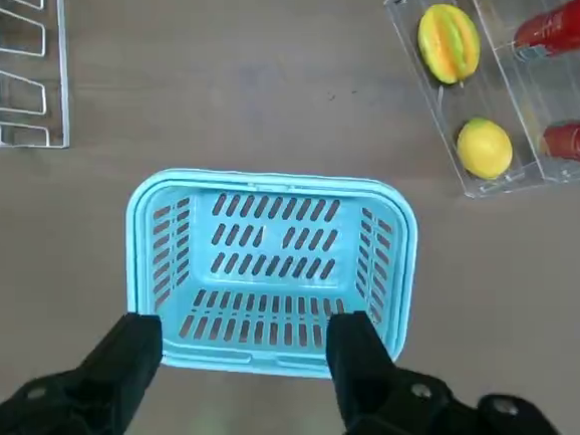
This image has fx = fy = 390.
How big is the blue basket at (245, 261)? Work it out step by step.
True size ~ 32.0 cm
Opposite edges: (127, 266), (412, 282)
Apparent size = sqrt((412 - 127)**2 + (282 - 266)**2) = 285 px
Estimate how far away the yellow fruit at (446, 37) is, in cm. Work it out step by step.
True size ~ 10.3 cm
Opposite edges: (434, 5), (463, 78)
Apparent size = sqrt((463 - 434)**2 + (78 - 5)**2) = 79 px
Depth = focal length * true size / apparent size = 390 * 10.3 / 79 = 50.8 cm
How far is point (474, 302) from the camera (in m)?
0.612
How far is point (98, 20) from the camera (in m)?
0.574
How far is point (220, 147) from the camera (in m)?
0.595
